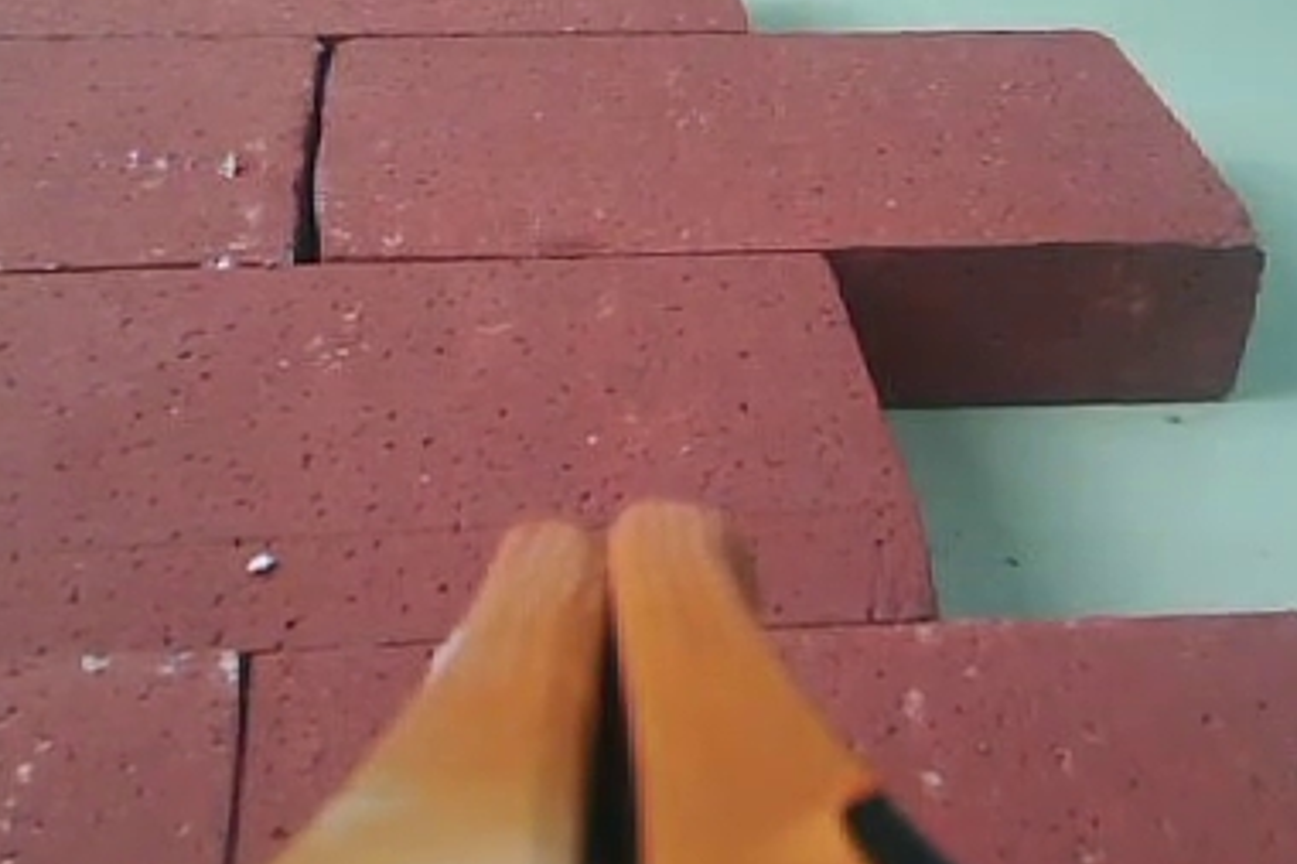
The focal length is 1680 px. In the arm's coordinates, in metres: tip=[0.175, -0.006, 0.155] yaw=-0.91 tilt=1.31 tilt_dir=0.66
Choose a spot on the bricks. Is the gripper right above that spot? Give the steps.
Bricks: pixel (291, 425)
Going straight down, the gripper lands: below the picture
Gap right in the picture ~ -0.065 m
Gap up in the picture ~ 0.174 m
Picture right, in the arm's axes = (cos(yaw), sin(yaw)) = (cos(-0.91), sin(-0.91)) = (0.614, -0.790)
Picture up, in the arm's axes = (-sin(yaw), cos(yaw)) = (0.790, 0.614)
Move = gap right * picture right + gap up * picture up = -0.065 * (0.614, -0.790) + 0.174 * (0.790, 0.614) = (0.098, 0.158) m
New position = tip + move = (0.175, -0.006) + (0.098, 0.158) = (0.273, 0.152) m
Distance to move = sqrt(0.098**2 + 0.158**2) = 0.186 m
Lined up (within 0.02 m)? 0.186 >= 0.02, so no
